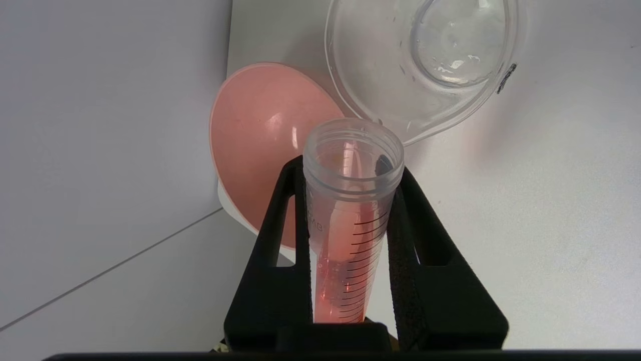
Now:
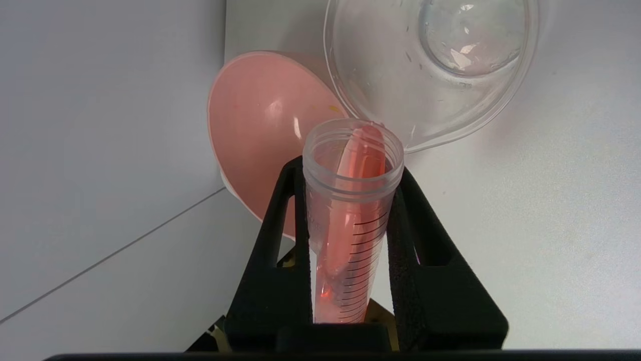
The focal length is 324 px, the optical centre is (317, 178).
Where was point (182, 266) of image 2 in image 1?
[176, 289]
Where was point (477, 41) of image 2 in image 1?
[464, 56]
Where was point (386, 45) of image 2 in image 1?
[381, 61]
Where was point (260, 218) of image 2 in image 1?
[258, 230]
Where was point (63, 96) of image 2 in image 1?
[72, 105]
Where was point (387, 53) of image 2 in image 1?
[381, 68]
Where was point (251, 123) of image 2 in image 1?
[251, 137]
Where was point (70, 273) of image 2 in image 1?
[62, 288]
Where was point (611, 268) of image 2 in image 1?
[606, 272]
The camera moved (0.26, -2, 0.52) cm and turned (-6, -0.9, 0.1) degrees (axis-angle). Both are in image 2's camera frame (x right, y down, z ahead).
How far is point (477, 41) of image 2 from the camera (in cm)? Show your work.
Same point in image 1: (464, 56)
Lens distortion: small
With the camera's turn undone = (464, 56) rotated by (6, 0.9, -0.1) degrees = (477, 14)
Shift in y = 14 - 41 = -27 px
Pixels from centre = 14 - 178 = -164 px
Depth = (focal length * move down - pixels from centre * move ahead) / shift = (324 * (-2) - (-164) * 0.52) / (-27) = (-648 - (-85.28)) / (-27) = -562.72 / (-27) = 20.8 cm
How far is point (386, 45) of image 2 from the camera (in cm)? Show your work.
Same point in image 1: (381, 61)
Lens distortion: small
With the camera's turn undone = (381, 61) rotated by (6, 0.9, -0.1) degrees = (389, 20)
Shift in y = 20 - 45 = -25 px
Pixels from centre = 20 - 178 = -158 px
Depth = (focal length * move down - pixels from centre * move ahead) / shift = (324 * (-2) - (-158) * 0.52) / (-25) = (-648 - (-82.16)) / (-25) = -565.84 / (-25) = 22.6 cm
